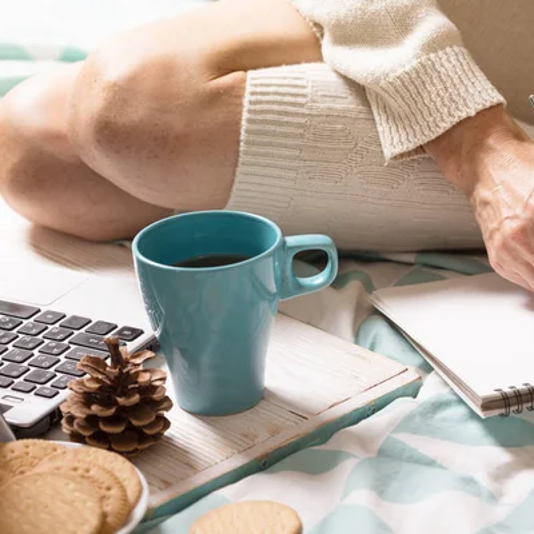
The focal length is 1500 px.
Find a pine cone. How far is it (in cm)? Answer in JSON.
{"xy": [118, 402], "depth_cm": 77.1}
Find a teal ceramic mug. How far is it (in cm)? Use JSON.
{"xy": [220, 301], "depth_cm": 76.7}
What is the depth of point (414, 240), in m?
1.022
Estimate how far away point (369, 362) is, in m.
0.881
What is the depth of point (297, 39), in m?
0.983
